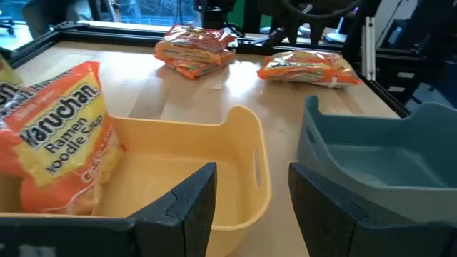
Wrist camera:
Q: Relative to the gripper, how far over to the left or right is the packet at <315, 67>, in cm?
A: 14.8 centimeters to the right
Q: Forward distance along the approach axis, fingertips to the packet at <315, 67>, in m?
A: 0.352 meters
